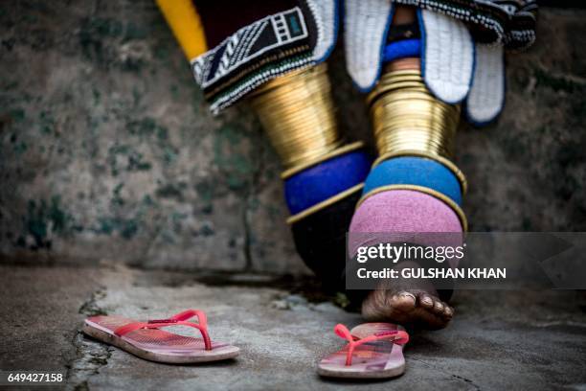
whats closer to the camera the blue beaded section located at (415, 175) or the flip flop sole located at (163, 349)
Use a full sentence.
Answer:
Between the blue beaded section located at (415, 175) and the flip flop sole located at (163, 349), the one closer to the camera is the flip flop sole.
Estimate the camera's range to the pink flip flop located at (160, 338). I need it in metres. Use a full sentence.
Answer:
The pink flip flop located at (160, 338) is at a depth of 1.14 meters.
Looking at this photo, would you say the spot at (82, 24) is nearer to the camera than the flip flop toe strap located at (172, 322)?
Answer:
no
